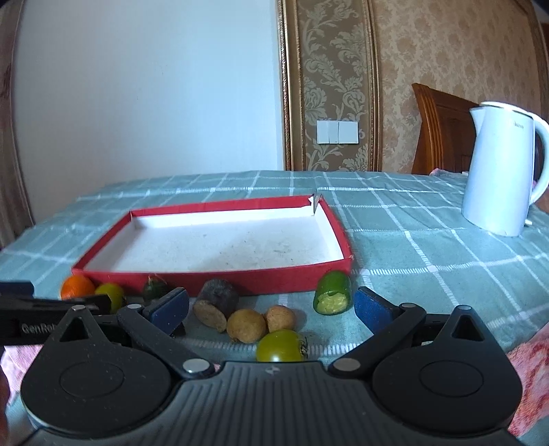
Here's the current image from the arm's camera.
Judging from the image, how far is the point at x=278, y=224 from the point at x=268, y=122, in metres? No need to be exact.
0.68
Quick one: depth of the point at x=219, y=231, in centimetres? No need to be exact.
38
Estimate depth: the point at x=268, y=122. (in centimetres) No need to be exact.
94
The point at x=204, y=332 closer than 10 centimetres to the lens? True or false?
False
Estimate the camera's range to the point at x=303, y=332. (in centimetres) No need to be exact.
20
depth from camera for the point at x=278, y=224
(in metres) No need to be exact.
0.39
